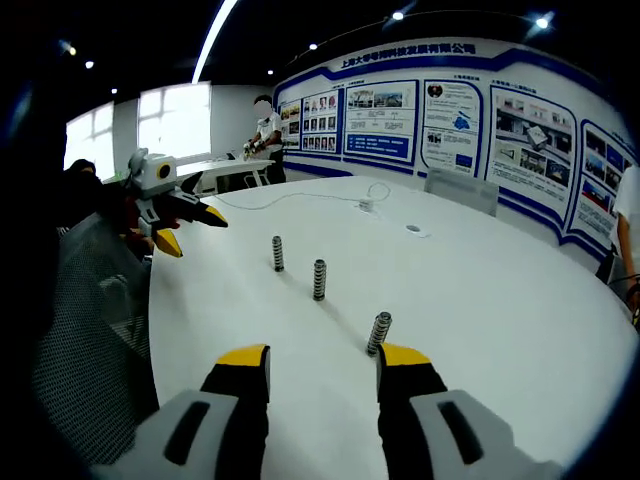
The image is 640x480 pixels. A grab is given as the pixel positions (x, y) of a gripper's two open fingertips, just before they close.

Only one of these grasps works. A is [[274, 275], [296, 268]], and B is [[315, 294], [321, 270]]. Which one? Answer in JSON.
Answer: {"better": "B", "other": "misses"}

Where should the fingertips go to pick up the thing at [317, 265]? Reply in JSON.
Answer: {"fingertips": [[308, 281], [331, 282]]}

